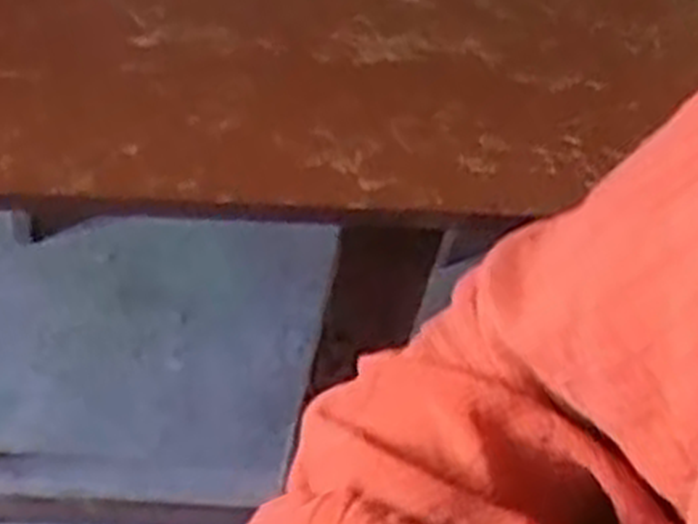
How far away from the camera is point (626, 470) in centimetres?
34.4

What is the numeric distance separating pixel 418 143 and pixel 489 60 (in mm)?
95

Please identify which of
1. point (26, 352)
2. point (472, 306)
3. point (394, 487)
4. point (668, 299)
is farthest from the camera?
point (26, 352)

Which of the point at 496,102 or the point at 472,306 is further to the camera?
the point at 496,102

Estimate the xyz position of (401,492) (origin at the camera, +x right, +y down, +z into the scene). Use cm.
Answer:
(1.4, 6.5, 32.0)

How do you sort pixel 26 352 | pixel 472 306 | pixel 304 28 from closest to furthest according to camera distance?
1. pixel 472 306
2. pixel 304 28
3. pixel 26 352

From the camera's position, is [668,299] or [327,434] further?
[327,434]

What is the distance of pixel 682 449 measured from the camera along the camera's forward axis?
313mm

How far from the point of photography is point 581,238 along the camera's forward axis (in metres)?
0.328

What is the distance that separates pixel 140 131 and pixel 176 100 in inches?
1.25

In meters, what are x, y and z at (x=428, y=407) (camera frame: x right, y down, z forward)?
(0.024, 0.044, 0.347)

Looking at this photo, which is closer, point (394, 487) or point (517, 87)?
point (394, 487)

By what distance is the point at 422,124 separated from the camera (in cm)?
51.6

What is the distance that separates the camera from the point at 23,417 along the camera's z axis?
3.825 feet

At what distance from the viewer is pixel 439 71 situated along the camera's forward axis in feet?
1.848

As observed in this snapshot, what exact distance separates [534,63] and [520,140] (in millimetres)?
79

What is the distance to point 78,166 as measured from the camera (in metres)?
0.441

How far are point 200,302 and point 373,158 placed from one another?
2.588 ft

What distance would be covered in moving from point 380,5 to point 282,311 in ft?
2.319

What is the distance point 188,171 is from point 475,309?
0.149m

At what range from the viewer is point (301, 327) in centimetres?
127.1

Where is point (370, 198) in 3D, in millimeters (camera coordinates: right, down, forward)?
(9, -27, 462)

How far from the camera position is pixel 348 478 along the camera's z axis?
1.072 ft
